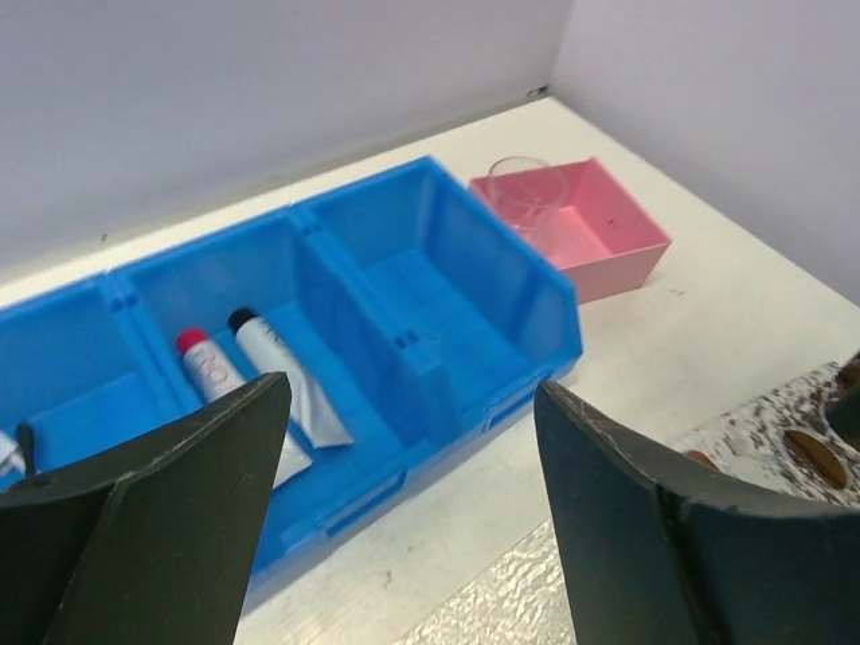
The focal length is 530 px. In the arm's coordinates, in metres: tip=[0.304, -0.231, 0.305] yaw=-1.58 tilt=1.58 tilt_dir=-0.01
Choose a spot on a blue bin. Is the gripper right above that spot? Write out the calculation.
Blue bin: pixel (82, 376)
Where the gripper would land: (369, 611)
Gap right in the picture ~ -0.246 m
Gap up in the picture ~ 0.152 m
Picture right, in the arm's axes = (cos(yaw), sin(yaw)) = (cos(-1.58), sin(-1.58)) = (-0.009, -1.000)
Picture up, in the arm's axes = (-sin(yaw), cos(yaw)) = (1.000, -0.009)
Move = gap right * picture right + gap up * picture up = -0.246 * (-0.009, -1.000) + 0.152 * (1.000, -0.009) = (0.154, 0.245) m
Goal = tip + move = (0.304, -0.231) + (0.154, 0.245) = (0.458, 0.014) m
Distance to move = sqrt(0.154**2 + 0.245**2) = 0.289 m
Lined up (within 0.02 m)? 0.289 >= 0.02, so no
